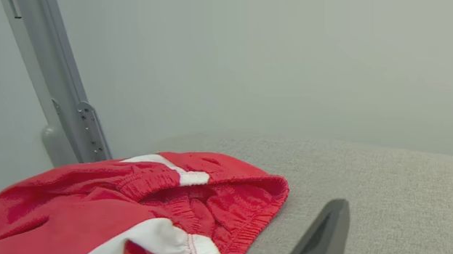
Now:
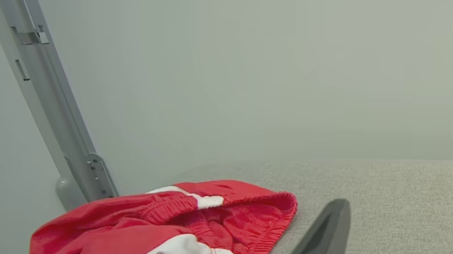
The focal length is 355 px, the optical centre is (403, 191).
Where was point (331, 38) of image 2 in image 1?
[346, 9]
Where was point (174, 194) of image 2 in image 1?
[156, 165]
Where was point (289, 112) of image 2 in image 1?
[293, 83]
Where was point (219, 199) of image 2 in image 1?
[205, 177]
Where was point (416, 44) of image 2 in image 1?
[434, 26]
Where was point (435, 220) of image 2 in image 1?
[435, 224]
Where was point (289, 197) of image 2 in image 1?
[281, 181]
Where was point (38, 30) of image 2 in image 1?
out of view
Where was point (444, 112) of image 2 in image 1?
out of view
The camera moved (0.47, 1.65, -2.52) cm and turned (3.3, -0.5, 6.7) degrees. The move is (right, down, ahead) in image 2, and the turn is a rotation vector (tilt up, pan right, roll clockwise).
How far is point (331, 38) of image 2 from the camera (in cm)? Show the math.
Same point in image 1: (346, 9)
Lens distortion: small
With the camera's turn undone = (346, 9) rotated by (-3.3, 0.5, -6.7) degrees = (332, 42)
Shift in y = 42 - 38 = 4 px, too small to triangulate
Estimated depth ≈ 66.9 cm
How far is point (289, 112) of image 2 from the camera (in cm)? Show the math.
Same point in image 1: (293, 83)
Lens distortion: small
With the camera's turn undone = (293, 83) rotated by (-3.3, 0.5, -6.7) degrees = (288, 118)
Shift in y = 118 - 112 = 6 px, too small to triangulate
Estimated depth ≈ 73.9 cm
